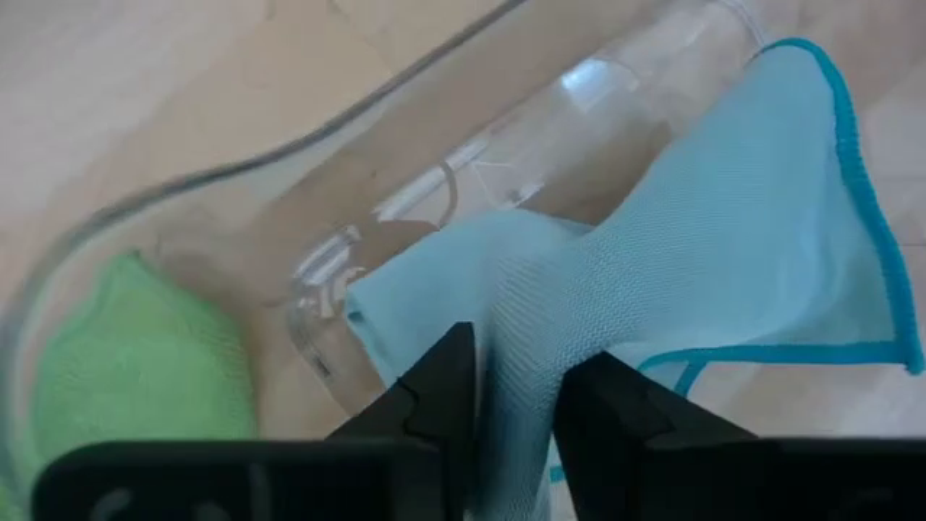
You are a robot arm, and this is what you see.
To reach the light blue towel @ (641,282), the green towel @ (142,378) would have to move horizontally in the image, toward the right.
Along the camera's depth axis, the green towel @ (142,378) relative to the light blue towel @ (641,282) is farther.
In image terms, the vertical direction the green towel @ (142,378) must move to reach the light blue towel @ (641,282) is up.
